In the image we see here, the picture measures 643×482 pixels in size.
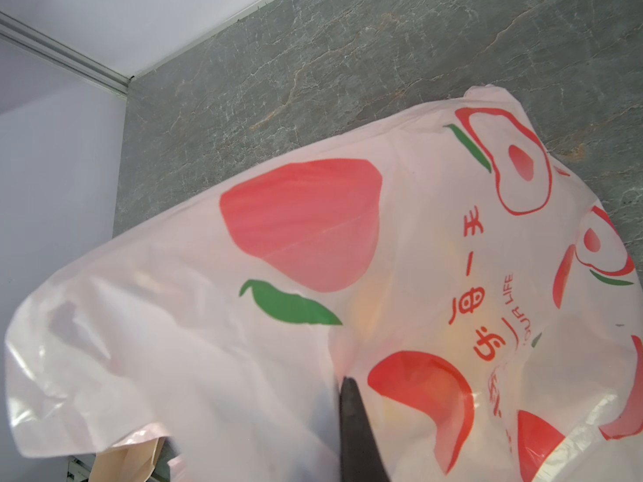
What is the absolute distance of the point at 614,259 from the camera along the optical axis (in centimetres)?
19.1

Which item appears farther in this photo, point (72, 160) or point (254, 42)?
point (72, 160)

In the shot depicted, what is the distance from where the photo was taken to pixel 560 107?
24.8 cm

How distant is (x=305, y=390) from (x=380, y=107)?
33.2 centimetres

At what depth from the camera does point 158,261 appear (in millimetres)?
78

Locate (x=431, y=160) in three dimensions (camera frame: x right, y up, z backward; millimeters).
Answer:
(48, 33, -125)

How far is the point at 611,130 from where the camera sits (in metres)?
0.229

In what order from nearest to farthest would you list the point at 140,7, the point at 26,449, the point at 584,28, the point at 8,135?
the point at 26,449, the point at 584,28, the point at 140,7, the point at 8,135

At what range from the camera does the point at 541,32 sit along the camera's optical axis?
260mm

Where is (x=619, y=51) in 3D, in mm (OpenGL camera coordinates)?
(252, 150, -229)

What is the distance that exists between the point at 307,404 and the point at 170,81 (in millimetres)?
695

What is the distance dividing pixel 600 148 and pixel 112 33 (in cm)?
79.7

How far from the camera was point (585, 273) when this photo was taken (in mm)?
179

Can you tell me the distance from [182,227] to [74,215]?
0.767 meters

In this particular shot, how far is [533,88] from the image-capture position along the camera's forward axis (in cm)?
26.1

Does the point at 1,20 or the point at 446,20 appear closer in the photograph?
the point at 446,20

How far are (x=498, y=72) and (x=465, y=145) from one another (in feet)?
0.687

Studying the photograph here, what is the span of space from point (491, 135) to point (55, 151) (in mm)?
821

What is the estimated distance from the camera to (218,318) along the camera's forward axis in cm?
7.7

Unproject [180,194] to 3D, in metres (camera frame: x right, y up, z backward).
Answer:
(-0.252, 0.080, -0.542)

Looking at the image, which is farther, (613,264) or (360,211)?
(613,264)

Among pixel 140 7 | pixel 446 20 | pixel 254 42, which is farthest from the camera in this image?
pixel 140 7

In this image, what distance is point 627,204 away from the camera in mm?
221
